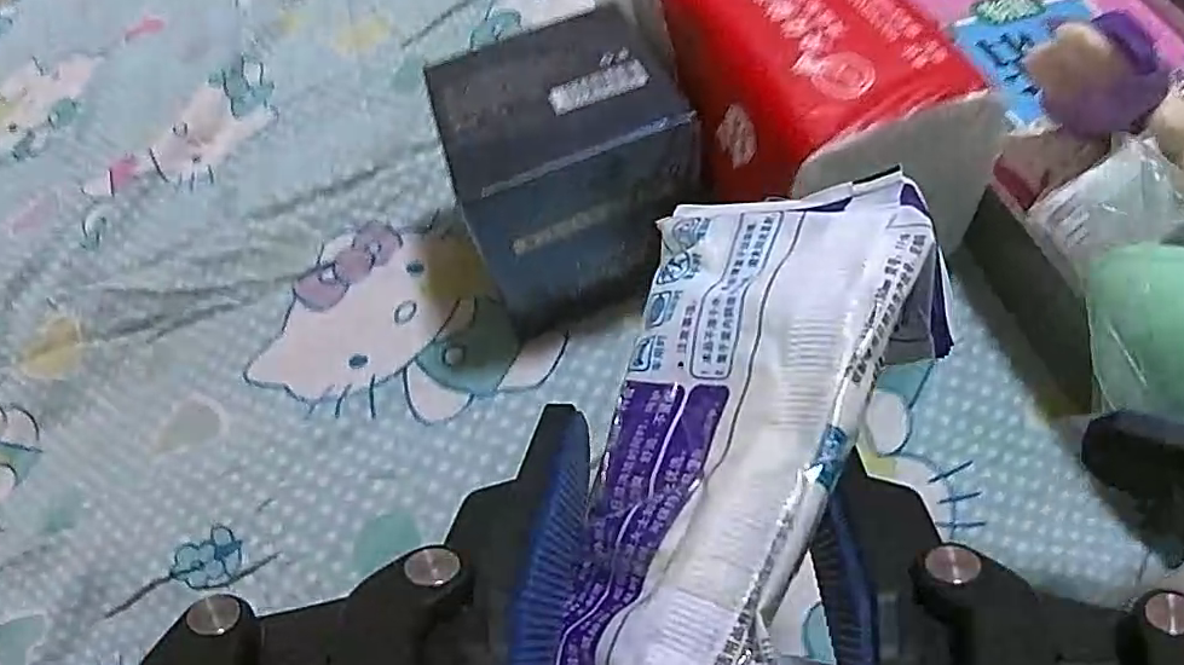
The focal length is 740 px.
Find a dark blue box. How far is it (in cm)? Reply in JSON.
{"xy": [571, 144], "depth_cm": 21.1}
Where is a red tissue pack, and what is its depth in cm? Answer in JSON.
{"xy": [813, 79], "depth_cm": 19.4}
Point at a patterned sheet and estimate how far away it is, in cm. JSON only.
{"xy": [148, 258], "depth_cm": 25.0}
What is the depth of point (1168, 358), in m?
0.115
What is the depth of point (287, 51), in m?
0.327
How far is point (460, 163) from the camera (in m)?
0.210
